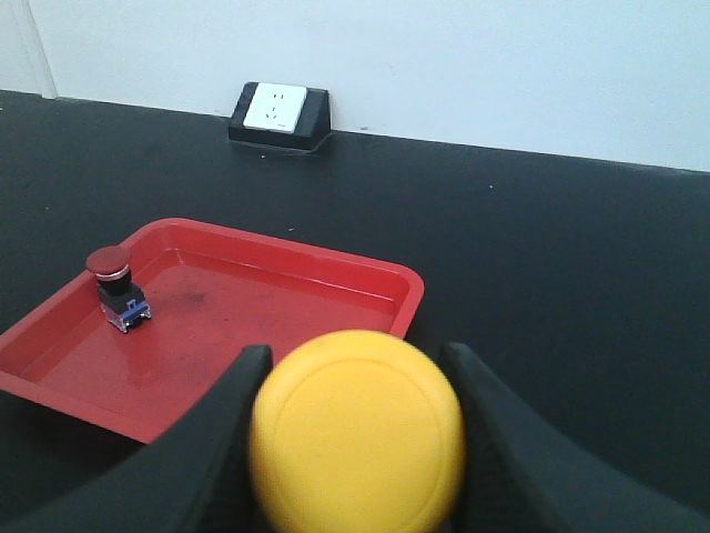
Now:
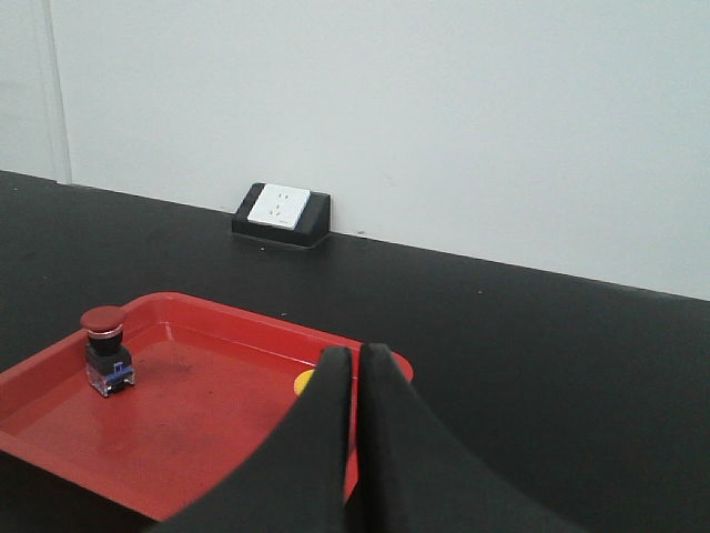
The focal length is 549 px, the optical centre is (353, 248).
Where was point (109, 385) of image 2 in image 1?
[126, 322]
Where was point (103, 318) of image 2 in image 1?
[109, 259]
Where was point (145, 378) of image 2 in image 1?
[161, 310]
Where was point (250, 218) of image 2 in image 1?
[246, 123]
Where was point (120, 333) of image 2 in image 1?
[128, 272]
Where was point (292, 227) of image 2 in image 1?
[291, 130]
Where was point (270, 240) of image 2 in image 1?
[269, 146]
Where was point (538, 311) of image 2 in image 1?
[551, 203]
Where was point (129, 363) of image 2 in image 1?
[142, 299]
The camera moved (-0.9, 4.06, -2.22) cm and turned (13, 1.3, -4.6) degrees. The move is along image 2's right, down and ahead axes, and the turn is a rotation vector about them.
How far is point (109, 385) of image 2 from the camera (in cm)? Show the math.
Same point in image 1: (126, 322)
Lens distortion: small
Corrected for the turn = (126, 322) rotated by (-13, -1.3, 4.6) degrees = (87, 436)
Shift in y = 436 - 385 = 51 px
Pixels from centre = 436 - 248 = 188 px
Depth = (focal length * move down - pixels from centre * move ahead) / shift = (549 * 4.06 - 188 * (-2.22)) / 51 = (2228.94 - (-417.36)) / 51 = 2646.3 / 51 = 51.9 cm
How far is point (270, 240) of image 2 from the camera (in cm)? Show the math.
Same point in image 1: (269, 146)
Lens distortion: small
Corrected for the turn = (269, 146) rotated by (-13, -1.3, 4.6) degrees = (261, 265)
Shift in y = 265 - 240 = 25 px
Pixels from centre = 265 - 248 = 17 px
Depth = (focal length * move down - pixels from centre * move ahead) / shift = (549 * 4.06 - 17 * (-2.22)) / 25 = (2228.94 - (-37.74)) / 25 = 2266.68 / 25 = 90.7 cm
